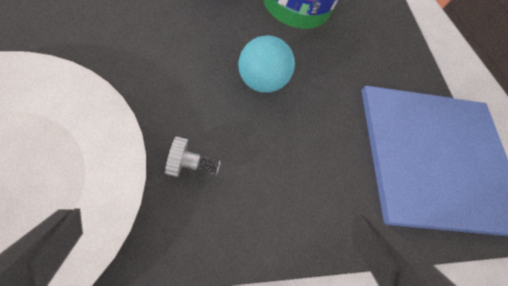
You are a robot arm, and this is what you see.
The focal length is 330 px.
Input: gripper to the ball move?? left right up down fwd back
Output: Looks like 2.9 cm right, 3.5 cm up and 12.9 cm forward.
Input: Need depth of the plate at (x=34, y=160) from the camera.
Output: The depth is 19.6 cm.
Input: Determine whether the bolt is within 14 cm of the end-effector fingertips. Return a boolean.
Output: True
Input: Where does the plate sit, left or right, with respect to the gripper?
Output: Looks like left.
Input: The tile — how far ahead of the fingertips along the approach axis?
Output: 12.6 cm in the pointing direction.
Input: How far does the point at (x=5, y=176) sit to either side of the jaws?
Output: About 12.3 cm left, I think.
Input: How far forward of the tool tip is the point at (x=350, y=104), along the tool axis?
Output: Approximately 15.9 cm.
